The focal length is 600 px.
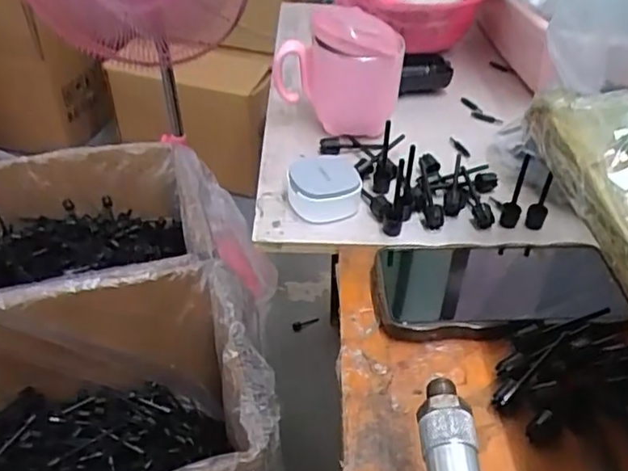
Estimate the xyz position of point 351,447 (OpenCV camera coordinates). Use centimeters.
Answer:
(2.0, 11.4, 31.6)

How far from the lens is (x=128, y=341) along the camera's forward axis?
2.665 feet

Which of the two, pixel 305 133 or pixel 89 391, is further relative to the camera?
pixel 89 391

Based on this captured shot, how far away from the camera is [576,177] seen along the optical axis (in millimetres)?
281

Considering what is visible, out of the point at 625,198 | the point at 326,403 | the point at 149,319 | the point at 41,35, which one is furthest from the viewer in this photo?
the point at 41,35

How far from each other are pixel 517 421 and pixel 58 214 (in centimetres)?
93.6

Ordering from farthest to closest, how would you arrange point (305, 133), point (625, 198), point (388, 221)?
point (305, 133), point (388, 221), point (625, 198)

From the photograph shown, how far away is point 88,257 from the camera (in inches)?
38.06

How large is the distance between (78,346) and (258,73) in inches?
38.03

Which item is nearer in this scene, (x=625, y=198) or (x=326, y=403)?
(x=625, y=198)

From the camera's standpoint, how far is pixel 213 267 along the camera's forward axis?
0.81 m

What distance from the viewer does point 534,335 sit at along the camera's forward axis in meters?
0.36

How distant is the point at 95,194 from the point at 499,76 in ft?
2.31

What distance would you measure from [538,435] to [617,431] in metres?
0.04

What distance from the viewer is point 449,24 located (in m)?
0.65

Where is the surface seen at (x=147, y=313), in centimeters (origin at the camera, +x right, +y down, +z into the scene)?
(-21.5, 10.2, 79.7)

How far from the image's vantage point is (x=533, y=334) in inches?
14.27

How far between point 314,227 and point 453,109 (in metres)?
0.25

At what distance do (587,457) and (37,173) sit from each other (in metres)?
0.98

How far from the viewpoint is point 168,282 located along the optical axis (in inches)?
31.62

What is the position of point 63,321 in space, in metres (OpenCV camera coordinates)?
(-0.315, 0.110, 0.781)

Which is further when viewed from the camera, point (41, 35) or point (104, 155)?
point (41, 35)

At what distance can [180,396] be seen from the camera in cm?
92.5
